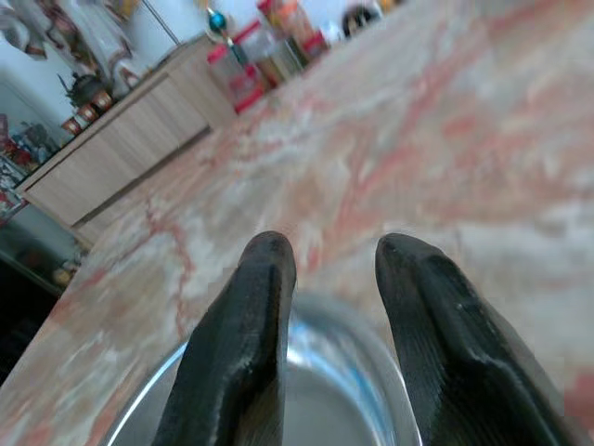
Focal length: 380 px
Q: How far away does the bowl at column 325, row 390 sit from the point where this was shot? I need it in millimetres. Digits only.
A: 179
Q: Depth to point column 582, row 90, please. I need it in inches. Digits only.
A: 9.5
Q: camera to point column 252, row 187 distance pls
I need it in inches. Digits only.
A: 18.2
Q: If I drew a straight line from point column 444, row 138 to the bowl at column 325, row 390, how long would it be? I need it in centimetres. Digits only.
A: 21.2
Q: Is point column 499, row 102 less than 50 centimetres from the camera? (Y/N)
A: Y
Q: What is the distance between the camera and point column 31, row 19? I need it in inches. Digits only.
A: 43.3
